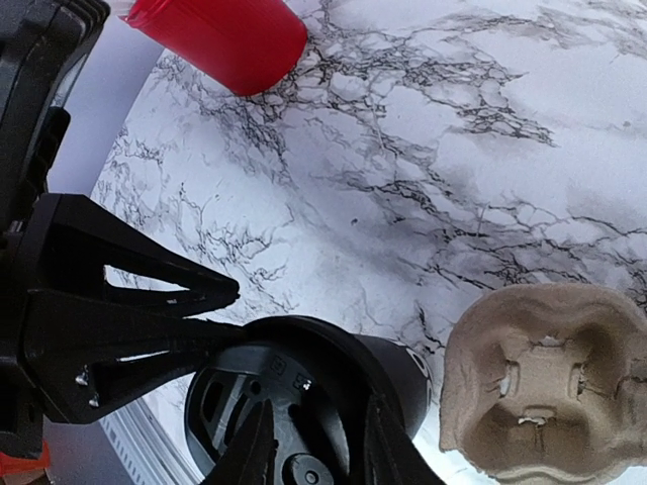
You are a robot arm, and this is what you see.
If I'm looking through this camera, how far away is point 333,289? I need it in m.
About 0.24 meters
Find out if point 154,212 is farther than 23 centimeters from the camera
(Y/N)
Y
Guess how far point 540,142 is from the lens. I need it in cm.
About 18 centimeters
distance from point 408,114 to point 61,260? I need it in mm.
About 226 millimeters
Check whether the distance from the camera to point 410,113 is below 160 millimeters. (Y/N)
N
